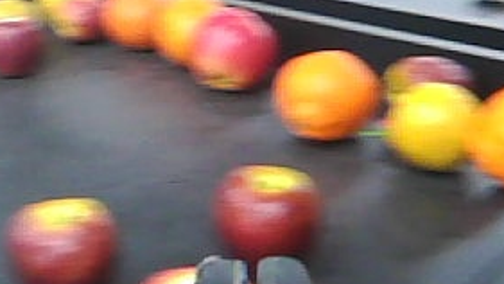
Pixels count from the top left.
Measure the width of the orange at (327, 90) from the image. 10.9 cm.
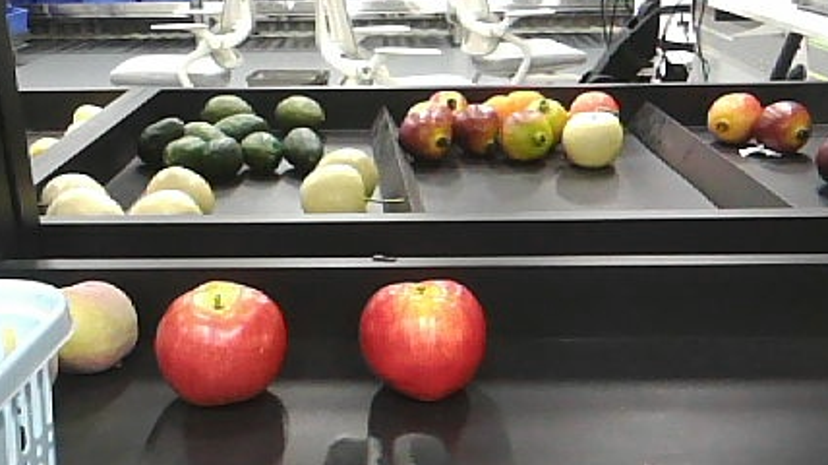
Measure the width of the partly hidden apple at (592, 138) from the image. 8.2 cm.
